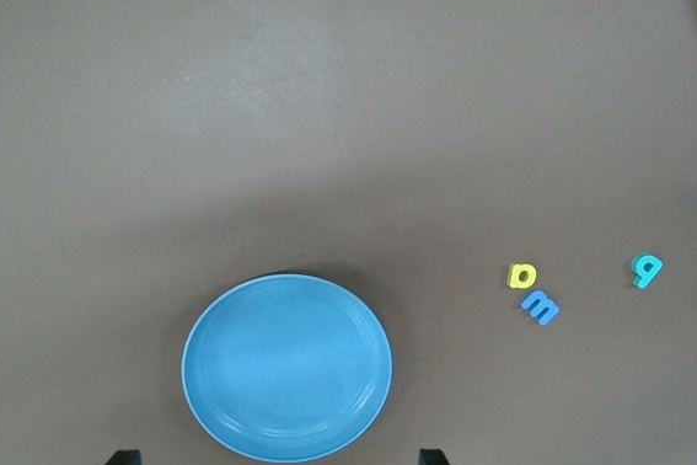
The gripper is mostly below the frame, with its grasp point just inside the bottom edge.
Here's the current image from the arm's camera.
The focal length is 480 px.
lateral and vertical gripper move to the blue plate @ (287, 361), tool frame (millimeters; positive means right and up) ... (-14, -42)
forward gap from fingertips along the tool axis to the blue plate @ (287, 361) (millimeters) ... 300
